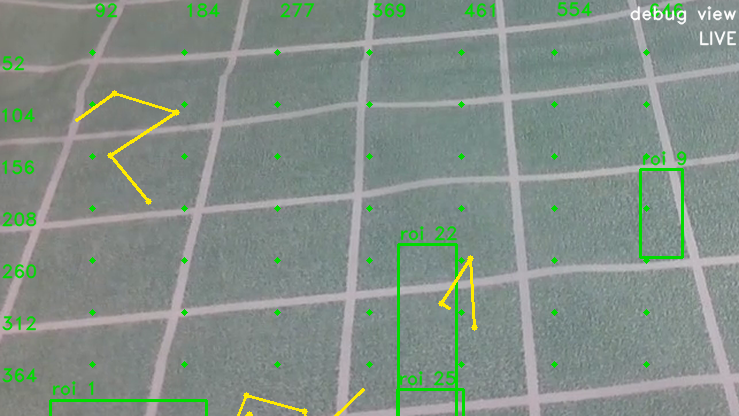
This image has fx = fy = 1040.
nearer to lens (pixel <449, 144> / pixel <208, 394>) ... pixel <208, 394>
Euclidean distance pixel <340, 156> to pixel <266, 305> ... 0.060 m
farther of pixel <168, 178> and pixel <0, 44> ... pixel <0, 44>
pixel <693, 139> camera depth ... 0.312 m
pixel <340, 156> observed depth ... 0.331 m
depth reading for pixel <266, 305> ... 0.294 m
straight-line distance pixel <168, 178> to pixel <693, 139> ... 0.164 m
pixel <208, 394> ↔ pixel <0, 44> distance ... 0.192 m
